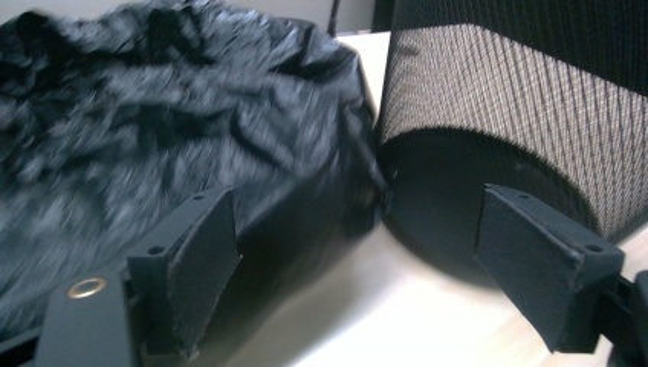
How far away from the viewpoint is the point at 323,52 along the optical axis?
1.078ft

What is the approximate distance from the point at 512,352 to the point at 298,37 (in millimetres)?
314

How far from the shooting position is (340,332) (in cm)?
21.1

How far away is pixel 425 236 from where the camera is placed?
0.250 m

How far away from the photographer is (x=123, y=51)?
12.58 inches

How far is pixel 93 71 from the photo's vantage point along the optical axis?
1.028 ft

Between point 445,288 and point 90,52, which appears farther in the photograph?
point 90,52

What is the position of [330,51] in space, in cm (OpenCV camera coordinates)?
(0.7, -13.2, 33.1)

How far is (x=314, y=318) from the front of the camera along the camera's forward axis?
217 millimetres

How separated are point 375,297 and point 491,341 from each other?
7.8 cm

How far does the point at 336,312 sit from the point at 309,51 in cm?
24.4

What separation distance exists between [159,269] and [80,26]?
36.1 centimetres

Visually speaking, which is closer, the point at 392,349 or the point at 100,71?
the point at 392,349

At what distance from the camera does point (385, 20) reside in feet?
4.961

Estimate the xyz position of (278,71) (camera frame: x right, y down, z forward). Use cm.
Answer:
(-4.2, -10.5, 31.0)

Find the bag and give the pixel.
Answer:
(168, 129)

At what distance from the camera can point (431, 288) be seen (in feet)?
0.778

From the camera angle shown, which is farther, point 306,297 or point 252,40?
point 252,40
